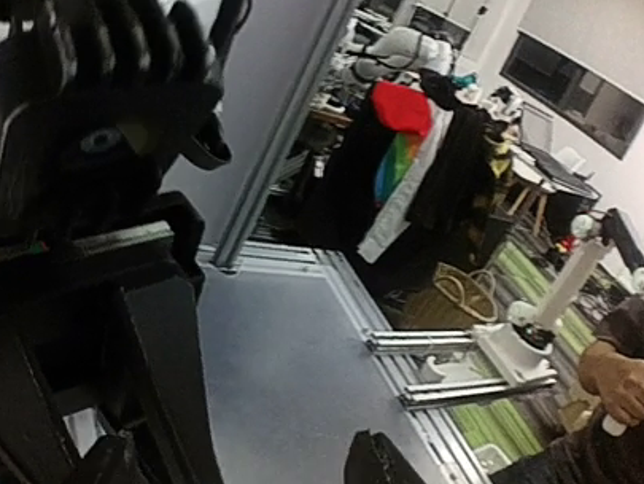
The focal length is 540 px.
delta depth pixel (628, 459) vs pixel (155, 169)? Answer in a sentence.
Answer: Measured from the camera, pixel (628, 459) sits behind pixel (155, 169) by 703 millimetres.
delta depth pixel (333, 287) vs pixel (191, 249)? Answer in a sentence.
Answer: Measured from the camera, pixel (333, 287) sits behind pixel (191, 249) by 845 millimetres.
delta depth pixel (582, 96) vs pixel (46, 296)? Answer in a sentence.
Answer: Measured from the camera, pixel (582, 96) sits behind pixel (46, 296) by 4308 millimetres.
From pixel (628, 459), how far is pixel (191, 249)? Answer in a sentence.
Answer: The 3D distance between pixel (628, 459) and pixel (191, 249) comes to 939 millimetres.
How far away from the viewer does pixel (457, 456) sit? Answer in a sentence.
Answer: Pixel (457, 456) lies at roughly 762 millimetres from the camera.
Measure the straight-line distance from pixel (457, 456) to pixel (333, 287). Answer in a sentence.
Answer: The estimated distance from pixel (333, 287) to pixel (457, 456) is 387 millimetres.
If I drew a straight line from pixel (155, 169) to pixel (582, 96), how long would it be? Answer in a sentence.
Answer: Pixel (155, 169) and pixel (582, 96) are 5114 millimetres apart.
